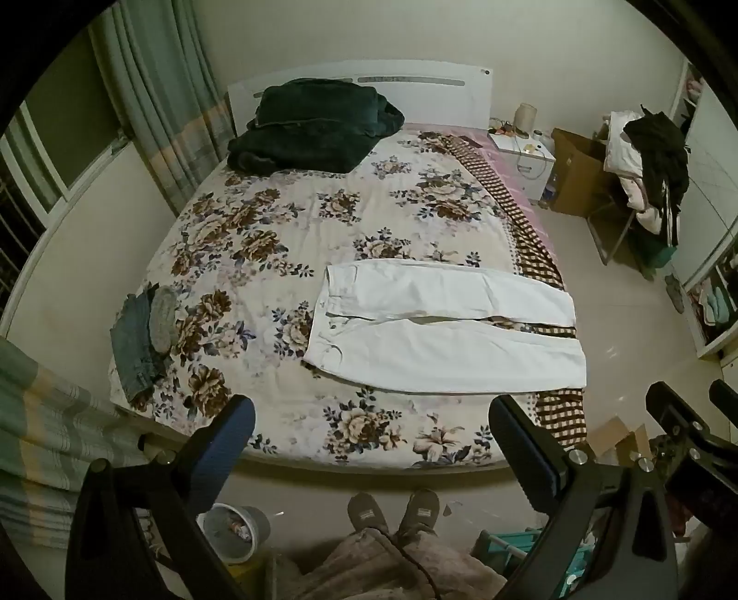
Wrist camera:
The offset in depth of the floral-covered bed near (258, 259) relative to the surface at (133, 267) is -0.15 m.
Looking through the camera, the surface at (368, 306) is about 0.85 m away.
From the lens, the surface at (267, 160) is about 1.20 m away.
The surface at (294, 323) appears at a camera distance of 0.84 m.
